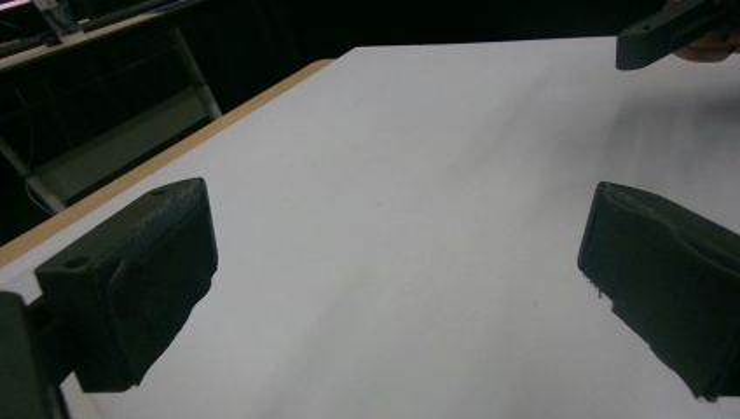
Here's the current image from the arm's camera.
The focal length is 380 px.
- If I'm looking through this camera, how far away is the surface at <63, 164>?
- Its depth is about 144.9 cm.
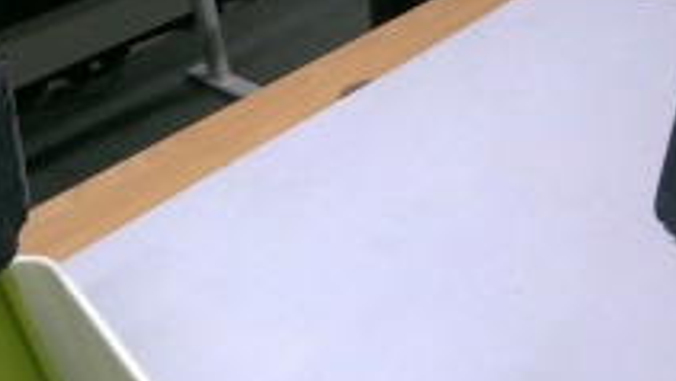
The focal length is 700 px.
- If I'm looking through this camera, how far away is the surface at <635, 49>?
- Its depth is about 52.4 cm.
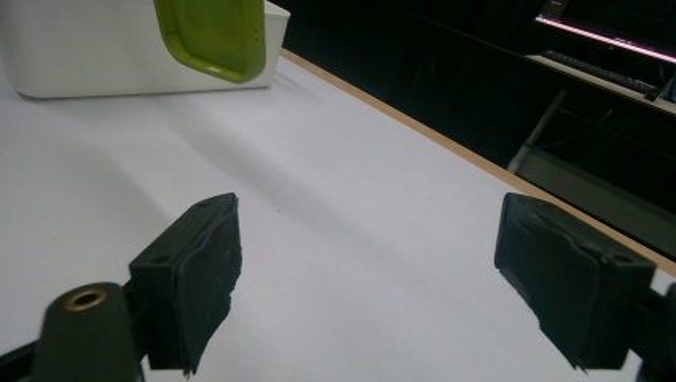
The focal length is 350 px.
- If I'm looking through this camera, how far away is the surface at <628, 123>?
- Its depth is about 145.2 cm.
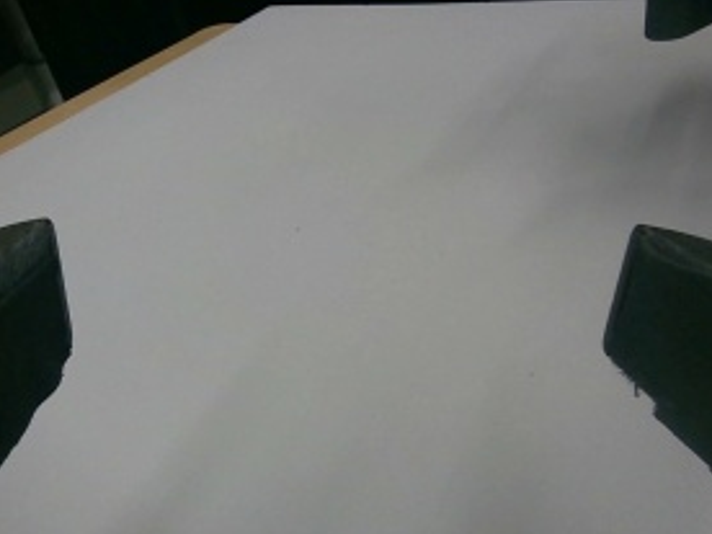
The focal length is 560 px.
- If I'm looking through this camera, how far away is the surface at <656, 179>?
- Its depth is about 28.3 cm.
